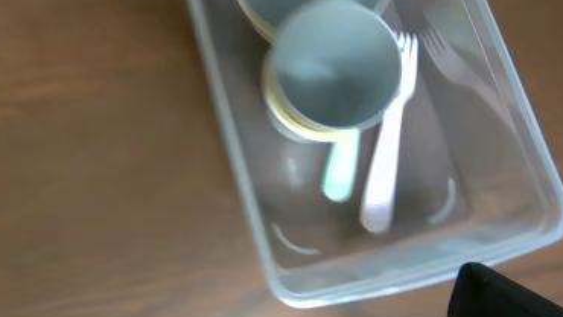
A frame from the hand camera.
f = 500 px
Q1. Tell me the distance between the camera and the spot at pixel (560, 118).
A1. around 438 mm

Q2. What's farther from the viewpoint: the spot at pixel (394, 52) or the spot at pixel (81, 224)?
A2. the spot at pixel (81, 224)

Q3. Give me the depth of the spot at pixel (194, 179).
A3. around 399 mm

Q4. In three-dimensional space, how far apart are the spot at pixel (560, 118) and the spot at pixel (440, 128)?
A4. around 98 mm

